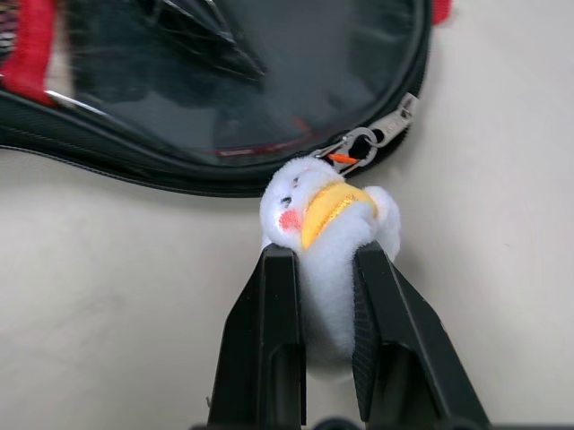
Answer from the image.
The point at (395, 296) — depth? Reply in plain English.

As far as I can tell, the point at (395, 296) is 2.6 inches from the camera.

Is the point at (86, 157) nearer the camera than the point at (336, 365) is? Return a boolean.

False

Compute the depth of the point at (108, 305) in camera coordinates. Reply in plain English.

From the viewpoint of this photo, the point at (108, 305) is 5.1 inches away.

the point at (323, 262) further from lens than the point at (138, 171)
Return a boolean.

False

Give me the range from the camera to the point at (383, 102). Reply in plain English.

Seen from the camera, the point at (383, 102) lies at a depth of 5.6 inches.

